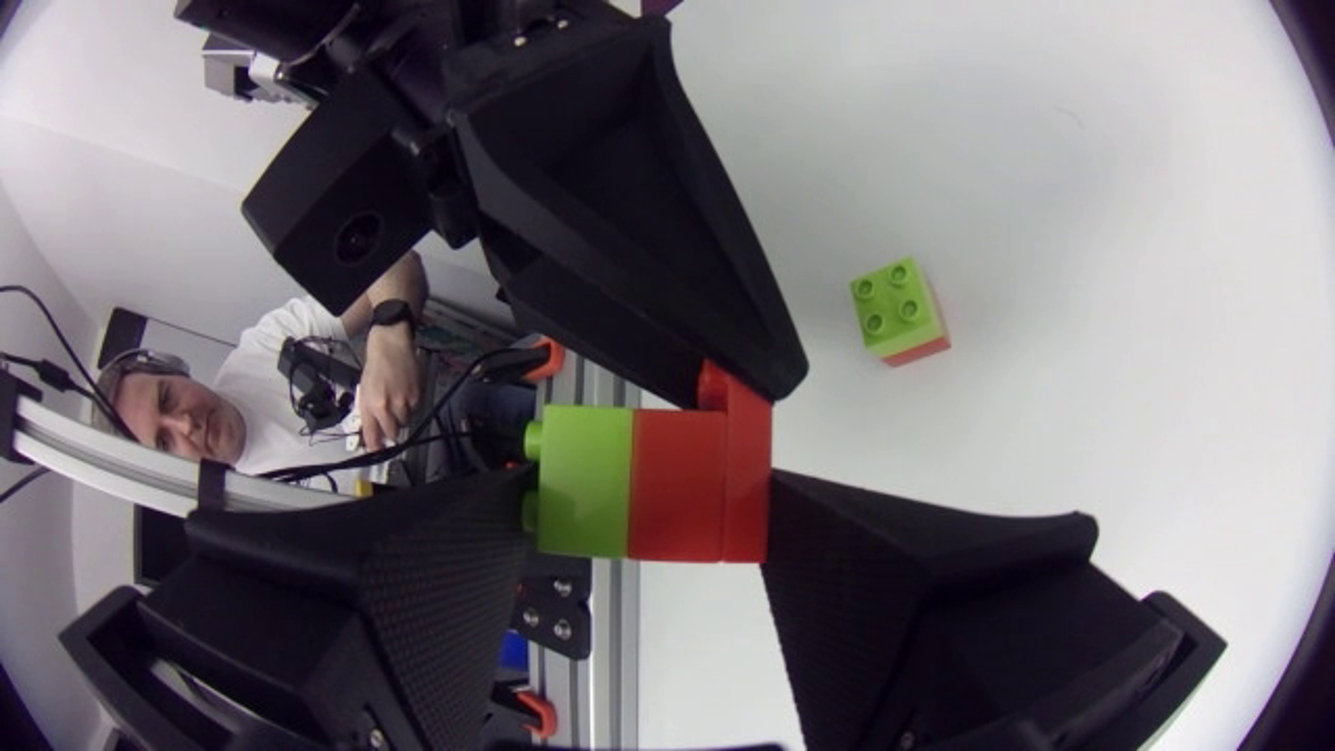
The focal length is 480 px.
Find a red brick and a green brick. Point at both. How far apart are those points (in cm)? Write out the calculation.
Red brick: pixel (699, 485), depth ≈ 10.7 cm
Green brick: pixel (580, 485), depth ≈ 10.7 cm
Gap across the image ≈ 2.8 cm
Depth gap = 10.7 - 10.7 = 0.0 cm
Distance = sqrt(gap across the image^2 + depth gap^2) = sqrt(2.8^2 + 0.0^2) = 2.8 cm
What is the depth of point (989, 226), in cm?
17.7
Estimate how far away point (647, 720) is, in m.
0.245
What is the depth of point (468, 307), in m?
1.398
